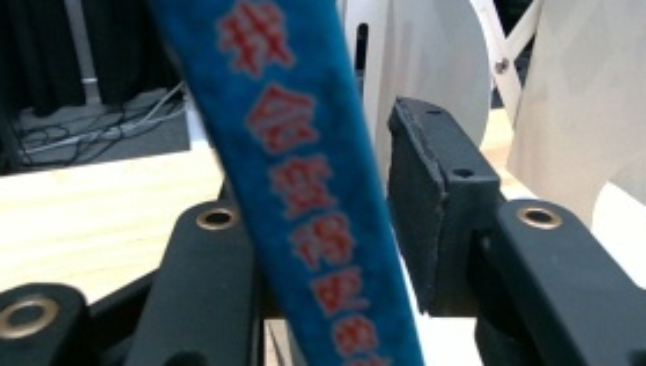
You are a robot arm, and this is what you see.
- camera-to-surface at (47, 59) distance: 6.2ft
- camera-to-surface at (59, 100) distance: 6.5ft
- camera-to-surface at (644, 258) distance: 1.0ft
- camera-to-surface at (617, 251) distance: 1.0ft
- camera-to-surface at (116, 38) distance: 6.4ft
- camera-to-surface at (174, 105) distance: 6.9ft
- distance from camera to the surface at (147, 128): 6.4ft
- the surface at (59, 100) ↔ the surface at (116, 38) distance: 1.2ft
